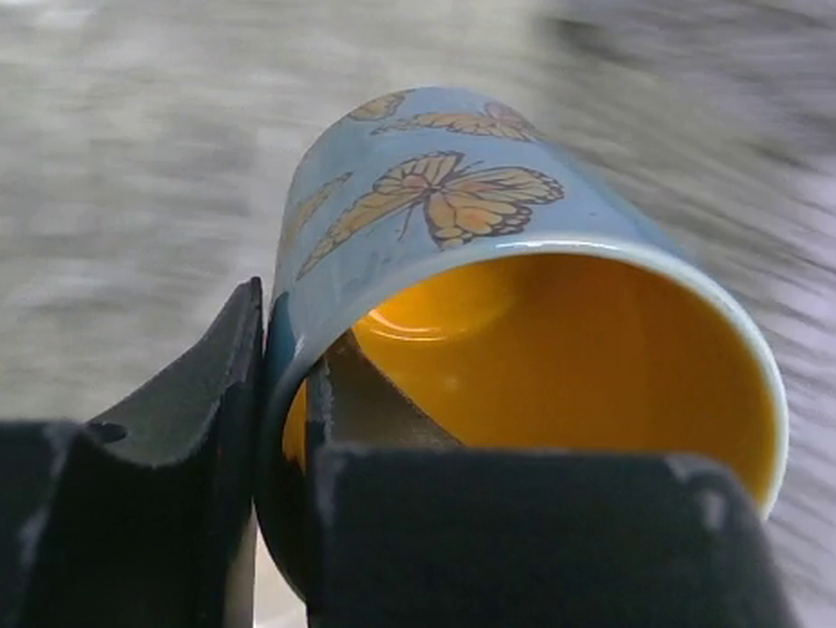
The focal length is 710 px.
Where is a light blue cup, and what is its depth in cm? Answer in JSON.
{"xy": [384, 216], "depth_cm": 11.6}
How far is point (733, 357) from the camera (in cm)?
11.9
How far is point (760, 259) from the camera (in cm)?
75.4
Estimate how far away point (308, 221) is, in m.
0.133
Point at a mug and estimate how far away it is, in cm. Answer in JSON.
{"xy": [516, 297], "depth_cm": 18.6}
